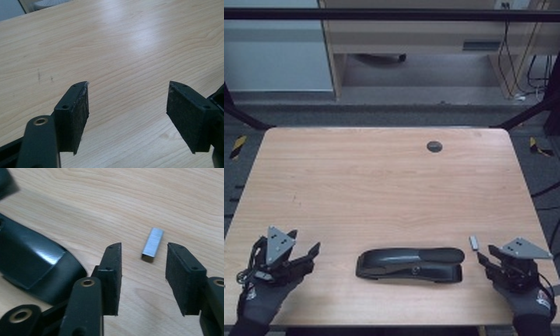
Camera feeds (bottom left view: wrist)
1. For a two-finger grasp, how wide is the staple strip @ 151,244 (mm)? A rough figure will do.
12 millimetres
2. In the real world, how long is the staple strip @ 151,244 (mm)? A rough figure will do.
36 millimetres
3. How much distance separates the camera from the staple strip @ 151,244 (mm)? A rough figure will do.
160 millimetres
